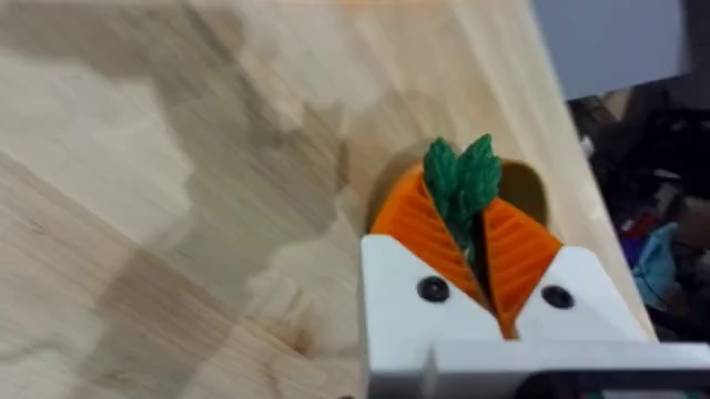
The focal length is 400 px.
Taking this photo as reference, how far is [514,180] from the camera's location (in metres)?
0.387

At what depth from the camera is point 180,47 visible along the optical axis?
249 mm

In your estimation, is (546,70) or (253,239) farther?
(546,70)

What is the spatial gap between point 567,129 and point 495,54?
0.156m

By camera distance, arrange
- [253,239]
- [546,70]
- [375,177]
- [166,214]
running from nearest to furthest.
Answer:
[166,214] → [253,239] → [375,177] → [546,70]

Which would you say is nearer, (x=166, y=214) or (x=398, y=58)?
(x=166, y=214)

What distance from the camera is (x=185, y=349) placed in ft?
0.960

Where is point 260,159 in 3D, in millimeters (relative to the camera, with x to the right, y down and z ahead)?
(-66, -32, 291)

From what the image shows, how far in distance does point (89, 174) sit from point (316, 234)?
0.161m

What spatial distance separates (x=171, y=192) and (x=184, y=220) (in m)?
0.021

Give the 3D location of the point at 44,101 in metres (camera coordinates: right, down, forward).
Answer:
(-0.169, -0.056, 0.222)

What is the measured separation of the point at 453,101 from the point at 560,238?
26.7 cm

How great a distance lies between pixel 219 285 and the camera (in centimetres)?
29.6

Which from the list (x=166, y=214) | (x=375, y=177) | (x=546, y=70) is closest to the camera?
(x=166, y=214)

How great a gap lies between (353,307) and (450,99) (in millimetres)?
210

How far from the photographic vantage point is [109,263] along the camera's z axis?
25.6cm

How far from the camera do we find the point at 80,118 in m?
0.232

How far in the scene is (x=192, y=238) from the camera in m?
0.279

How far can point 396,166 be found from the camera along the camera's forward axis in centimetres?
35.6

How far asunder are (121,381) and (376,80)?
287 mm

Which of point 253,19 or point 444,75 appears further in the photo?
point 444,75

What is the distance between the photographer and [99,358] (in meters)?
0.264

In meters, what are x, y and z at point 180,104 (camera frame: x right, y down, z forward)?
(-0.109, -0.063, 0.257)
